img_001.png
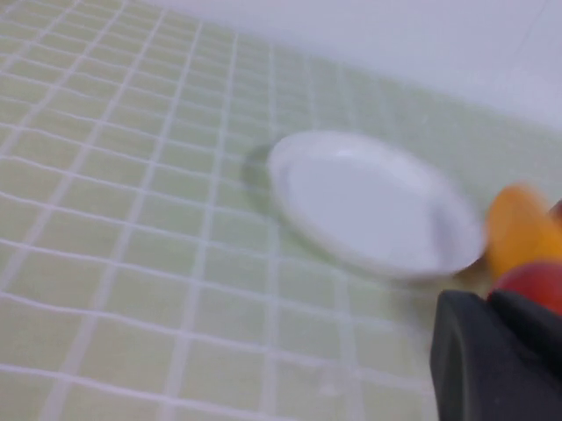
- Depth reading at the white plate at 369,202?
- About 45.0 centimetres.
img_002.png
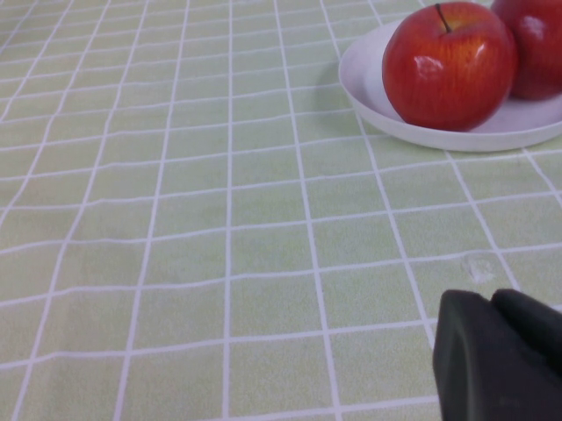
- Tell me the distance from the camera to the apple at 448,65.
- It's 30.9 centimetres away.
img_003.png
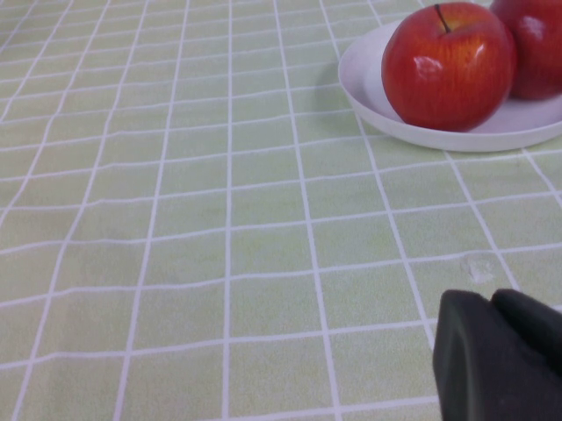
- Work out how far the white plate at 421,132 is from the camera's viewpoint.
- It's about 33.5 centimetres away.
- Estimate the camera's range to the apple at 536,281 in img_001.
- 31.9 centimetres.
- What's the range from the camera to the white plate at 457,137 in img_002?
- I'd say 33.1 centimetres.
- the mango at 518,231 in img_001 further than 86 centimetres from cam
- No
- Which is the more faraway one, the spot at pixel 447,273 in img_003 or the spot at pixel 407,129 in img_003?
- I'd go with the spot at pixel 407,129 in img_003.
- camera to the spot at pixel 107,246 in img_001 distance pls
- 31.9 centimetres.
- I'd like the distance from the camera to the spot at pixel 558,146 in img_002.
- Maybe 33.9 centimetres.
